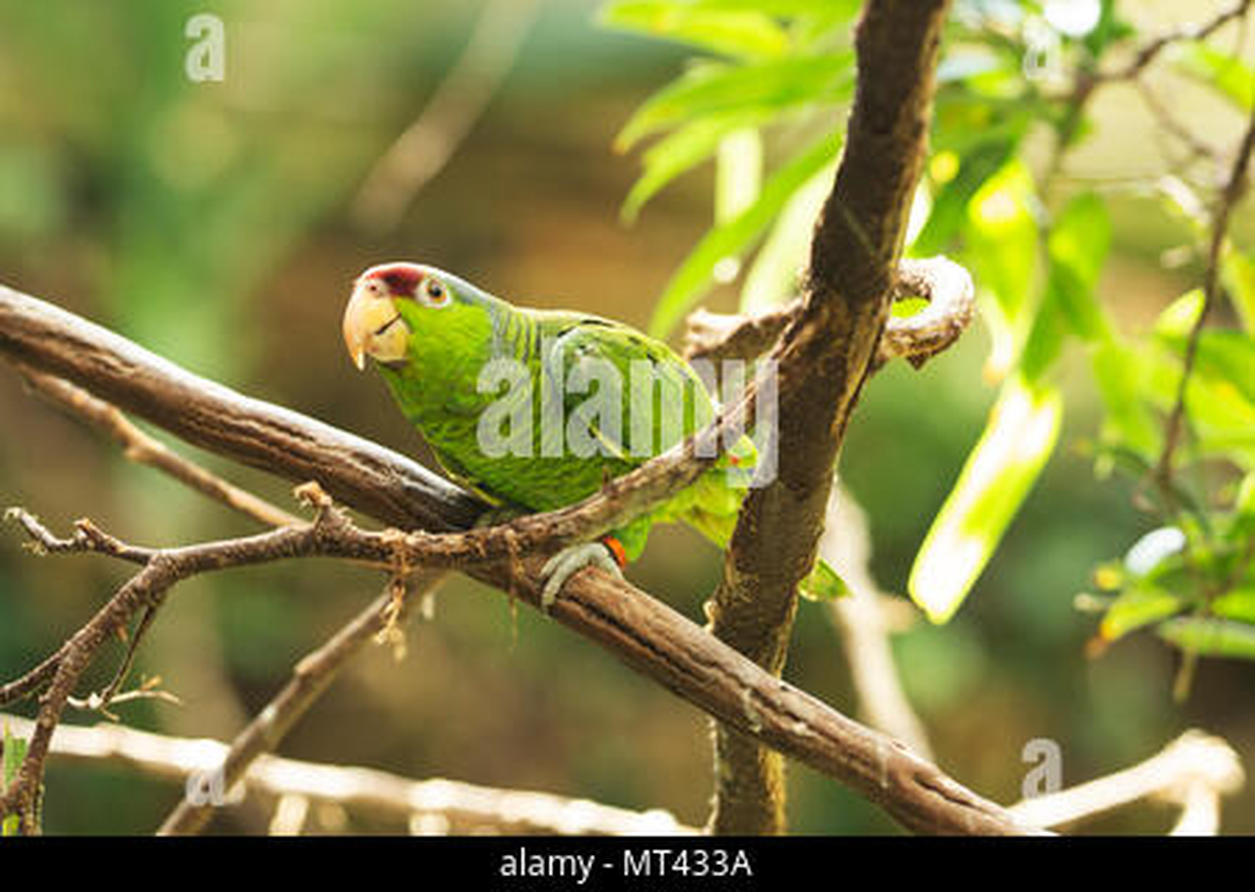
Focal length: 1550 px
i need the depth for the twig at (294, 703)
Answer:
960 mm.
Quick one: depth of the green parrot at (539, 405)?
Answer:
832 mm.
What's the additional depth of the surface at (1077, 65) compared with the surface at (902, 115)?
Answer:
421 mm.
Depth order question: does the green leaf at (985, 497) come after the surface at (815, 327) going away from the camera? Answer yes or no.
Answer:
Yes.
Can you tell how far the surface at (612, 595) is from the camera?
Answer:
722 mm.
